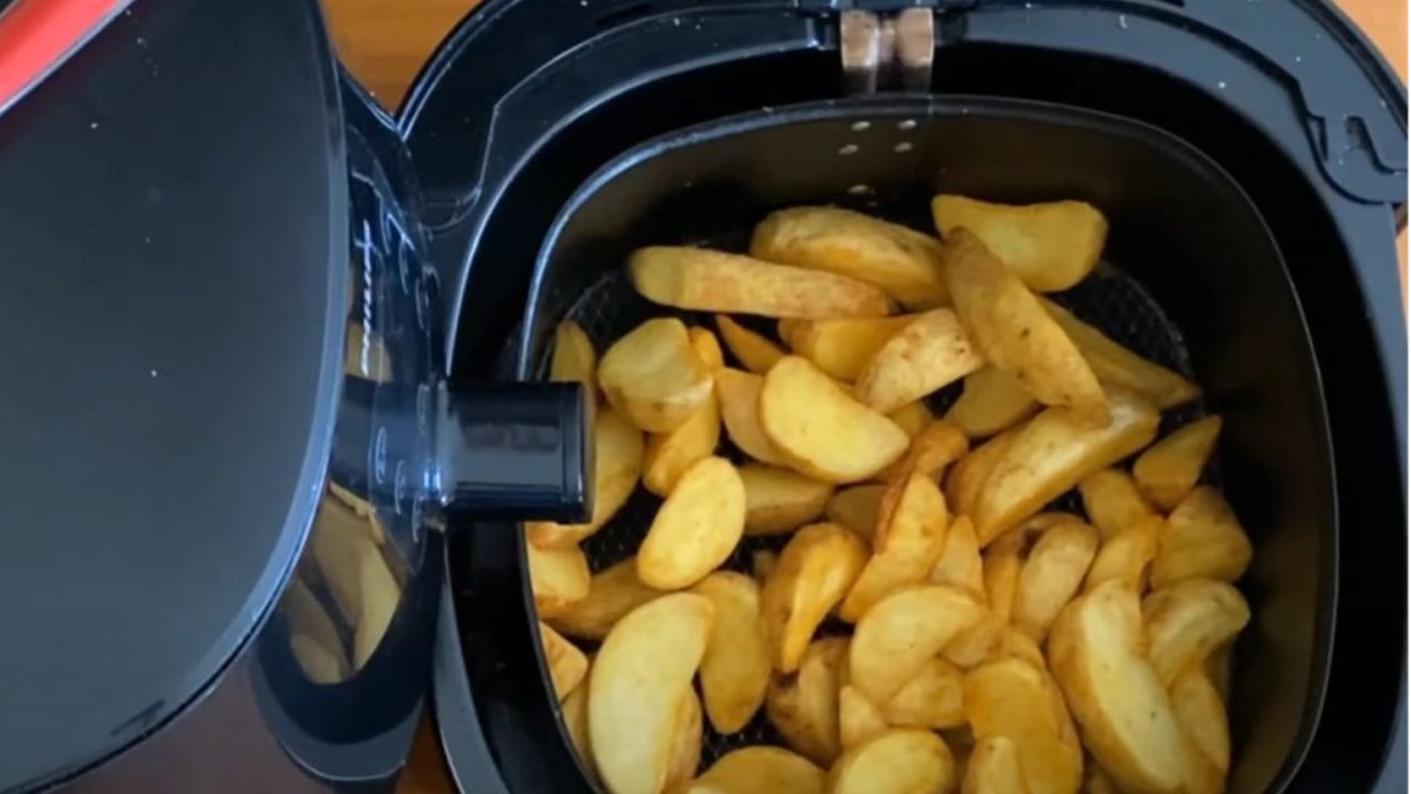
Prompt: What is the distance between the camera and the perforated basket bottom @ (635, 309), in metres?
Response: 0.821 m.

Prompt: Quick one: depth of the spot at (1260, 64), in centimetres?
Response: 75.6 cm.

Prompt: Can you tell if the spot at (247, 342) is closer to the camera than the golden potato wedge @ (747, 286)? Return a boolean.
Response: True

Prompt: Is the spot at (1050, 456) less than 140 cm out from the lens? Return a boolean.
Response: True

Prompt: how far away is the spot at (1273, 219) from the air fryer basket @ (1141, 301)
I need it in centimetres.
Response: 6.4 cm.

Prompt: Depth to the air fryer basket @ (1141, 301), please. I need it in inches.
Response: 32.5 in.

